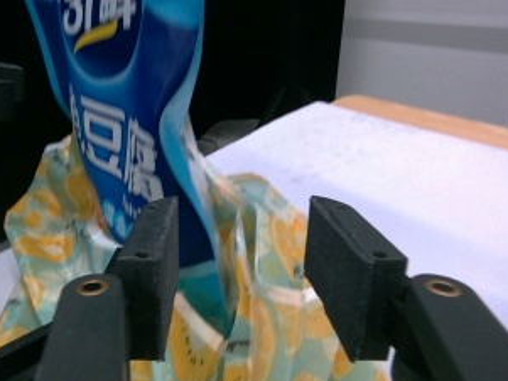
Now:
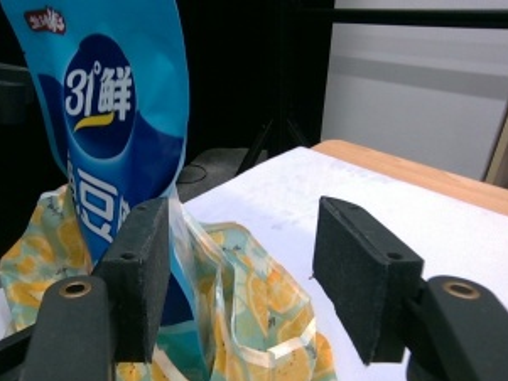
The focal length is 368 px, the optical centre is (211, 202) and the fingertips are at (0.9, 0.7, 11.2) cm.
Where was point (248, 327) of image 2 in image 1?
[274, 269]
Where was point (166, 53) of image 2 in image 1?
out of view
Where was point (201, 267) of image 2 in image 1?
[219, 211]
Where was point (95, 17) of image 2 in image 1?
out of view
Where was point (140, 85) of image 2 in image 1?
out of view
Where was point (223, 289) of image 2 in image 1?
[244, 232]
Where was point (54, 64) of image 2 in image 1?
out of view
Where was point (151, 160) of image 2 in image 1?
[161, 61]
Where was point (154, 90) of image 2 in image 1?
out of view
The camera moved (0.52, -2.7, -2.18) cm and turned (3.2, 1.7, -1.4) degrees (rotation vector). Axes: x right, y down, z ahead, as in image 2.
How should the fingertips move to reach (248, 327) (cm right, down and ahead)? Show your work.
In image 1: (274, 269)
Lens distortion: small
With the camera's turn undone = (274, 269) rotated by (-3.2, -1.7, 1.4) degrees = (262, 292)
Parallax in y = 292 − 327 = -35 px
Pixels from centre = 292 − 202 = 90 px
Depth = (focal length × move down − pixels from centre × move ahead) / parallax = (368 × (-2.7) − 90 × (-2.18)) / (-35) = (-993.6 − (-196.2)) / (-35) = -797.4 / (-35) = 22.8 cm
Right of the camera = (x − centre x) × depth / focal length = (248 − 211) × 22.8 / 368 = 2.3 cm
Down from the camera = (y − centre y) × depth / focal length = (327 − 202) × 22.8 / 368 = 7.7 cm
Offset = (right, down, depth) − fingertips = (2.3, 7.7, 22.8) − (0.9, 0.7, 11.2) = (1.4, 7.0, 11.6) cm
Would the fingertips close on that exact spot? no
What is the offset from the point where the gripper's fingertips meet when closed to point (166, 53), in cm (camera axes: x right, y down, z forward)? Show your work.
In image 1: out of view, so can't triangulate
Depth ≈ 15.2 cm
Right of the camera = (x − centre x) × depth / focal length = (166 − 211) × 15.2 / 368 = -1.9 cm
Down from the camera = (y − centre y) × depth / focal length = (53 − 202) × 15.2 / 368 = -6.2 cm
Offset = (right, down, depth) − fingertips = (-1.9, -6.2, 15.2) − (0.9, 0.7, 11.2) = (-2.8, -6.9, 4.0) cm
Would the fingertips close on that exact spot? no
